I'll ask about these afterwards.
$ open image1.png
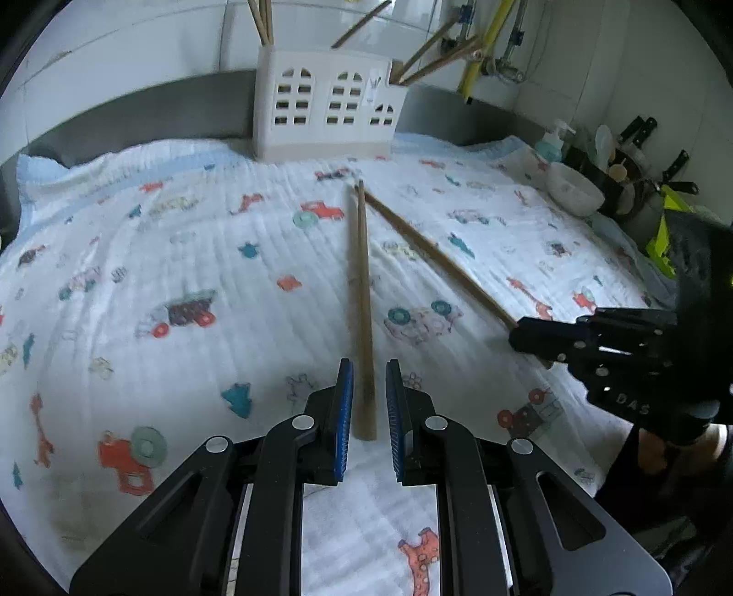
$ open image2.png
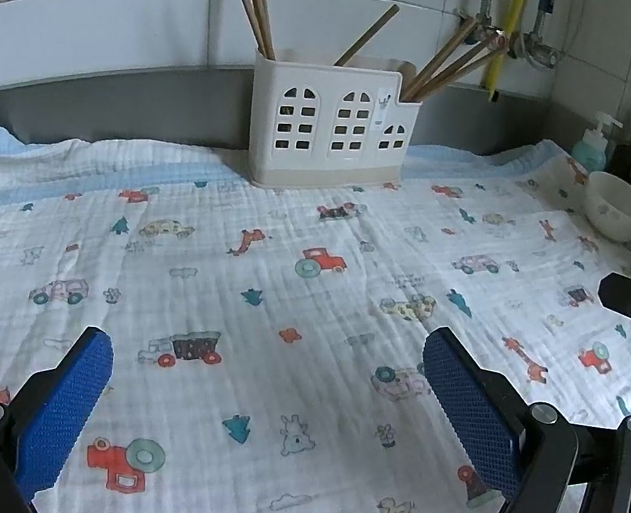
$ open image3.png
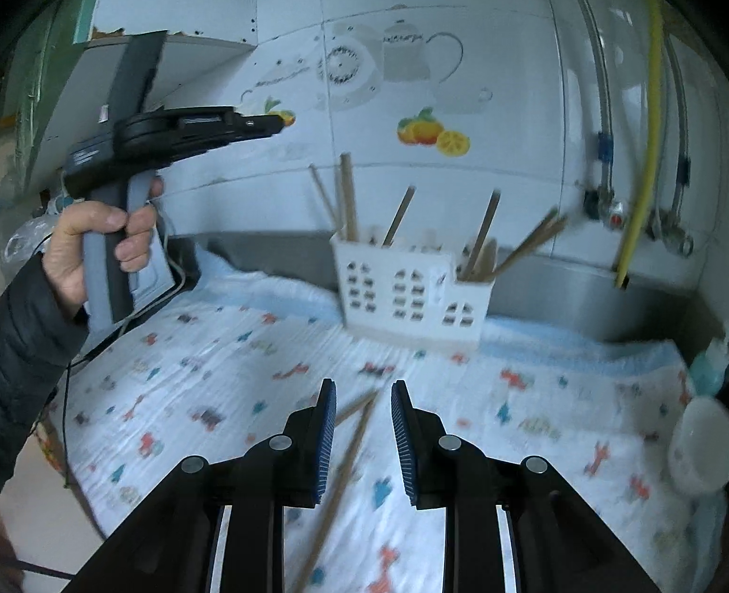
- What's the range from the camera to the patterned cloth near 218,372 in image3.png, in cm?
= 35.8
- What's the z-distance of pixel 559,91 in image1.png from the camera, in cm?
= 40.4
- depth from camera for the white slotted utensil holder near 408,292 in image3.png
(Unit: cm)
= 33.8
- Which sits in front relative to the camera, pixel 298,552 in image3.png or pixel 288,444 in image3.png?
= pixel 288,444 in image3.png
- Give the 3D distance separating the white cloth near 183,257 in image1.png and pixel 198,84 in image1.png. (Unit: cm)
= 26.6
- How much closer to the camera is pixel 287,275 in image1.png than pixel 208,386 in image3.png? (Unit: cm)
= 15.8
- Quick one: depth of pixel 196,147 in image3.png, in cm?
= 15.7
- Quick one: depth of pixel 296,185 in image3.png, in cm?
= 45.2
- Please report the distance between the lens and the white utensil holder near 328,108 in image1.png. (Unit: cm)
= 27.0
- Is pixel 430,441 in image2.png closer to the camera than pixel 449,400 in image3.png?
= yes
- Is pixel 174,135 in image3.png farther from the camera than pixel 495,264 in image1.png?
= no
